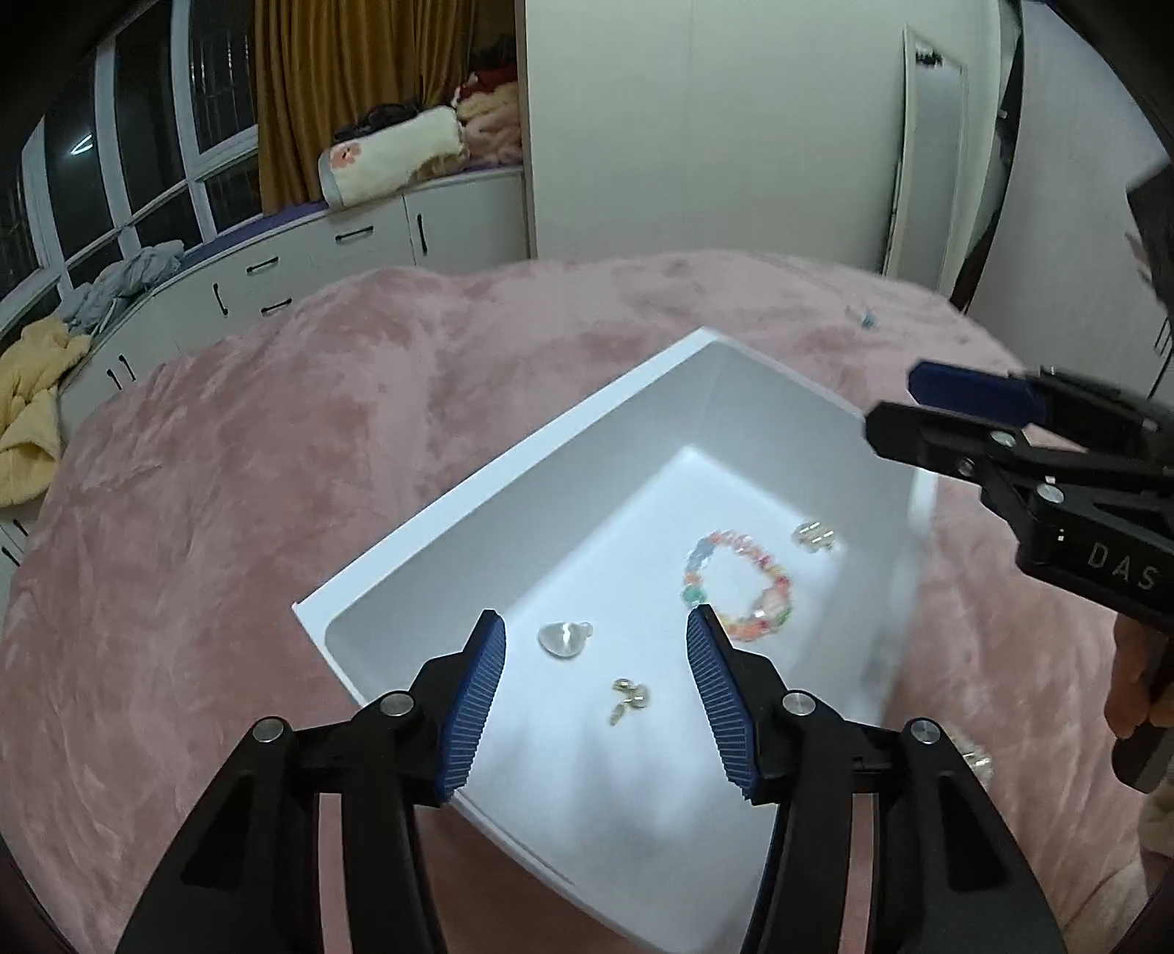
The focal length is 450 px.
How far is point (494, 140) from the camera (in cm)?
100.7
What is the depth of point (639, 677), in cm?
23.1
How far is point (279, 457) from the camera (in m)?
0.264
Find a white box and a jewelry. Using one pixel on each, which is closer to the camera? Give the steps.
White box: at (585, 521), depth ≈ 26.4 cm
Jewelry: at (564, 641), depth ≈ 23.9 cm
Comparison: 23.9 < 26.4
Closer: jewelry
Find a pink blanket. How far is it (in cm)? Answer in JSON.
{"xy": [266, 455], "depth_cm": 26.5}
